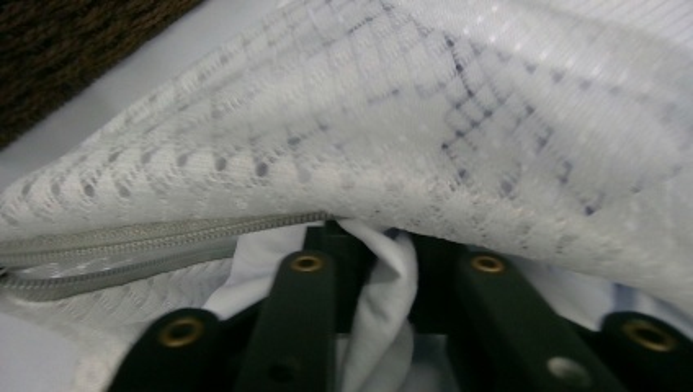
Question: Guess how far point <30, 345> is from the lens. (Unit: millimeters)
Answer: 146 mm

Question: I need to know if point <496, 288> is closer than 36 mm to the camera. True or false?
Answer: false

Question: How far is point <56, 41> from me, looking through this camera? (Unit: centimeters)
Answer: 15.9 cm

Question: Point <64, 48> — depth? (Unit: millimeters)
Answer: 163 mm

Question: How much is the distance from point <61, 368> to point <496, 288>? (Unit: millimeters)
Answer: 172 mm

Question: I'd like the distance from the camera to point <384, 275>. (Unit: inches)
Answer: 3.2 in

